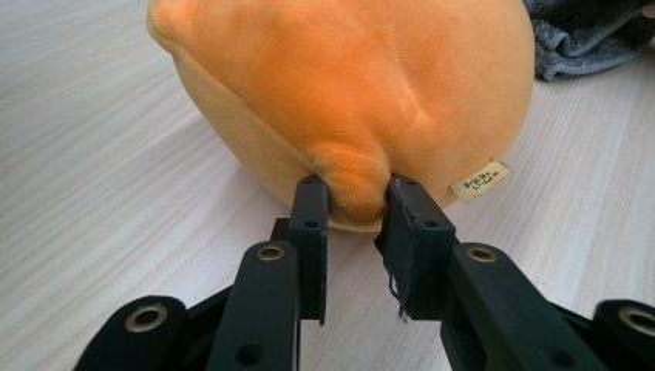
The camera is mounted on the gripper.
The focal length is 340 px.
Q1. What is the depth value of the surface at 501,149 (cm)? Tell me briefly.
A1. Along the camera's viewing axis, the surface at 501,149 is 10.9 cm out.

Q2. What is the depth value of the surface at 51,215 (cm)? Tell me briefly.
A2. Along the camera's viewing axis, the surface at 51,215 is 15.9 cm out.

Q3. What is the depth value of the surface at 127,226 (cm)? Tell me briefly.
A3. Along the camera's viewing axis, the surface at 127,226 is 15.7 cm out.

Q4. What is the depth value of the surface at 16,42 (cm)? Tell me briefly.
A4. Along the camera's viewing axis, the surface at 16,42 is 24.8 cm out.

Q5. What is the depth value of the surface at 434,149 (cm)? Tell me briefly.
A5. Along the camera's viewing axis, the surface at 434,149 is 9.5 cm out.

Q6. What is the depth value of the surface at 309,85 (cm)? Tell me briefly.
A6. Along the camera's viewing axis, the surface at 309,85 is 8.8 cm out.

